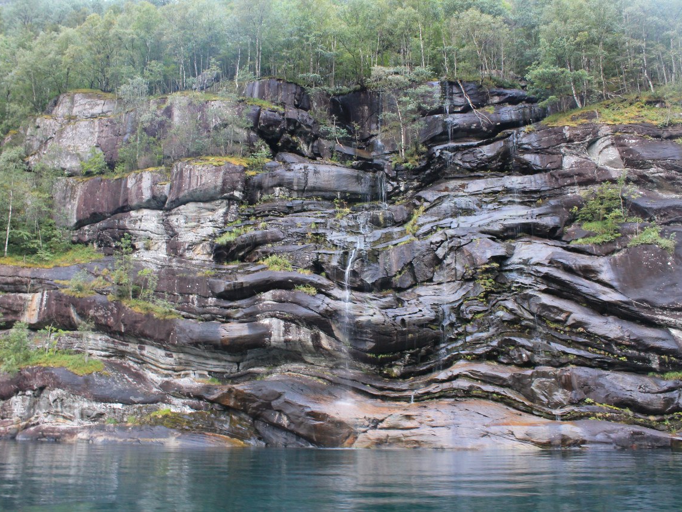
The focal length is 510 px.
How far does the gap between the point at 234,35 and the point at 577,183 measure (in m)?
28.8

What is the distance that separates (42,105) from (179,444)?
35569 millimetres

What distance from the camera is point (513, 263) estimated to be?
2635 cm

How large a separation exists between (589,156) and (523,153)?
376cm

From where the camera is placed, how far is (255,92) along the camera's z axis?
38.9 metres

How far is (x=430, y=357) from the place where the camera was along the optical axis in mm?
25324

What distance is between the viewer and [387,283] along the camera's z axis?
28.1 metres

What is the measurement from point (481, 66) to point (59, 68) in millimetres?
35086

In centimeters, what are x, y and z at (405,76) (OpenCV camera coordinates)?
(476, -1321, 3737)

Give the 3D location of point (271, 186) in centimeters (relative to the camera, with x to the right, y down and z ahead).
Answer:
(-454, -453, 3281)

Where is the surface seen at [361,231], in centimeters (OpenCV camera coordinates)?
(128, -151, 3105)

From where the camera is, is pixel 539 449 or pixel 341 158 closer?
pixel 539 449

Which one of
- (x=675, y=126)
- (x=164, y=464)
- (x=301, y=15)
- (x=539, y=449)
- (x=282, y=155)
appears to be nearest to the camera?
(x=164, y=464)

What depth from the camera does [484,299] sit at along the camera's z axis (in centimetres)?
2581

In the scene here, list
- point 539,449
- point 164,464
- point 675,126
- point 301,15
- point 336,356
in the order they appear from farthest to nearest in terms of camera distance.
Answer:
point 301,15
point 675,126
point 336,356
point 539,449
point 164,464

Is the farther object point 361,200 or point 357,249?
point 361,200

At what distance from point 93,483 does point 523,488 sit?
8842 mm

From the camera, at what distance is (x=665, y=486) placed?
34.6 feet

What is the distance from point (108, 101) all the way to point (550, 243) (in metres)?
34.0

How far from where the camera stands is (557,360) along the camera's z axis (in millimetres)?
23050

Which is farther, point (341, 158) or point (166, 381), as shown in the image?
point (341, 158)

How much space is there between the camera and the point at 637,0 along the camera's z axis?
34.2 meters

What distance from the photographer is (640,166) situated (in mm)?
28913
